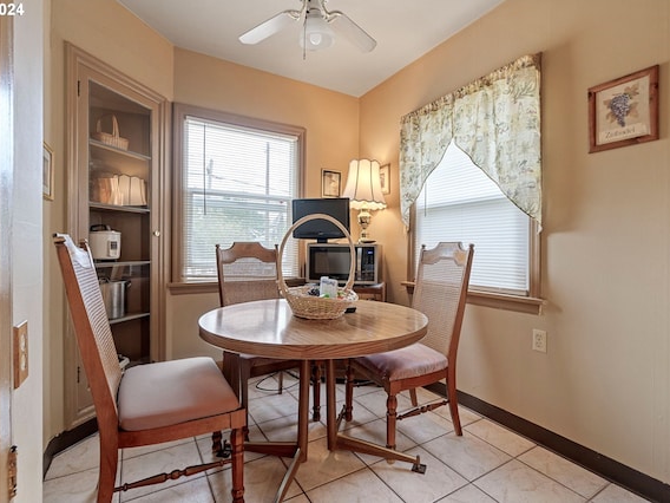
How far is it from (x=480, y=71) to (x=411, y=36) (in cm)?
61

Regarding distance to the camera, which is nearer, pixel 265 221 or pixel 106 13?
pixel 106 13

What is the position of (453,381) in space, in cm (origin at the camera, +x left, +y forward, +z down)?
(-67, 187, 73)

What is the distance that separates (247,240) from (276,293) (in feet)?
2.63

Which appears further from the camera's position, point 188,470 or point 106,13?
point 106,13

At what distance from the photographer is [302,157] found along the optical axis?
3.24 meters

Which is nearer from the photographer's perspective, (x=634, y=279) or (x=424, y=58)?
(x=634, y=279)

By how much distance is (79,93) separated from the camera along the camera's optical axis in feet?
6.64

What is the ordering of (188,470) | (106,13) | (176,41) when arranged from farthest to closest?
(176,41)
(106,13)
(188,470)

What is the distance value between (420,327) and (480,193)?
128 cm

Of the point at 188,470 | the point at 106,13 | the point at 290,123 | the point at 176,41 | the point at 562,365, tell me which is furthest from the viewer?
the point at 290,123

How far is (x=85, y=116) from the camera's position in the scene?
207 cm

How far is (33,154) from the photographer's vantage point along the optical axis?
26.8 inches

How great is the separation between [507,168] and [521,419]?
4.92ft

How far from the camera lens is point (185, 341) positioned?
2745 millimetres

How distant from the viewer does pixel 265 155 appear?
3.14 meters

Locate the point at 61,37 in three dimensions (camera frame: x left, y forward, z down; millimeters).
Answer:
(1486, 1907, -1169)

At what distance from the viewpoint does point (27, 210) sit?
639 millimetres

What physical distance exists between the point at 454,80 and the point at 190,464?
290 centimetres

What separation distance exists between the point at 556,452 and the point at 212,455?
6.03 feet

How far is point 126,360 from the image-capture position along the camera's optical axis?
7.89ft

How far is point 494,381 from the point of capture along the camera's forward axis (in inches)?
84.4

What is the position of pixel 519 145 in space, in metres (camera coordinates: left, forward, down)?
(-1.08, 1.93, -0.62)
